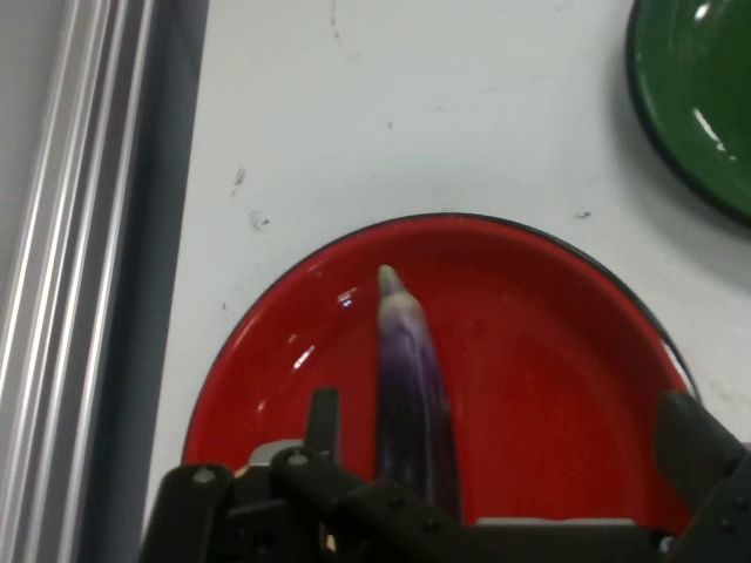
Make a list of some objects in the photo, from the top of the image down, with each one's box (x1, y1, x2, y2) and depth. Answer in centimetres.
1. green plate: [627, 0, 751, 224]; 33.8 cm
2. red plate: [183, 215, 690, 531]; 32.1 cm
3. purple eggplant: [377, 265, 461, 518]; 30.6 cm

